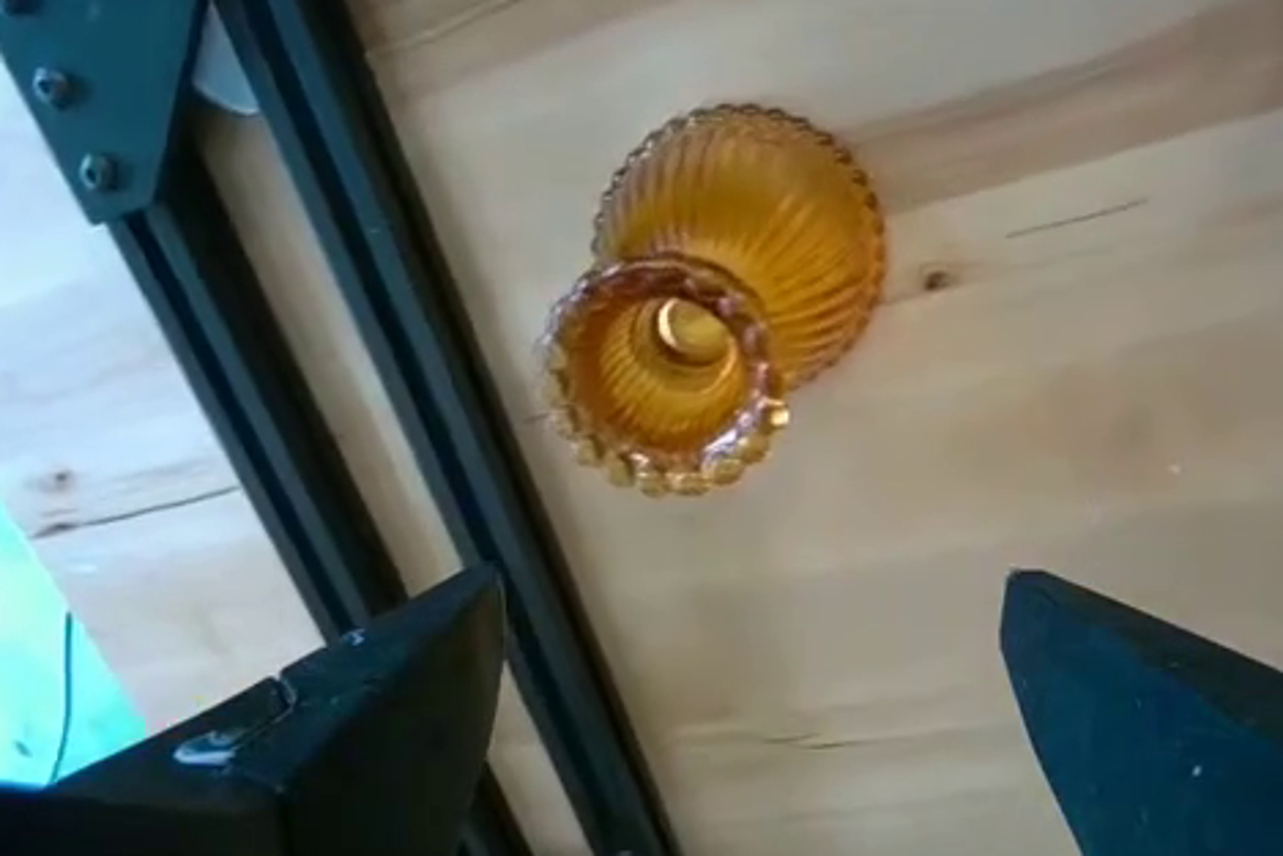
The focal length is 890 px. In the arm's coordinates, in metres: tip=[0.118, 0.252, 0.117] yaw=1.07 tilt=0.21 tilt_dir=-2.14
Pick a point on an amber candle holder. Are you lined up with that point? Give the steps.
Amber candle holder: at (720, 299)
Going straight down, the gripper lands at: (821, 393)
Offset right in the image ≈ -0.010 m
Offset up in the image ≈ 0.035 m
Image right, in the arm's axes = (cos(yaw), sin(yaw)) = (cos(1.07), sin(1.07)) = (0.480, 0.877)
Image up, in the arm's axes = (-sin(yaw), cos(yaw)) = (-0.877, 0.480)
Move = offset right · image right + offset up · image up = -0.010 · (0.480, 0.877) + 0.035 · (-0.877, 0.480) = (-0.035, 0.008) m
New position = tip + move = (0.118, 0.252) + (-0.035, 0.008) = (0.083, 0.260) m
Length of the move = √((-0.035)² + 0.008²) = 0.036 m
Lined up (within 0.02 m)? 0.036 ≥ 0.02, so no
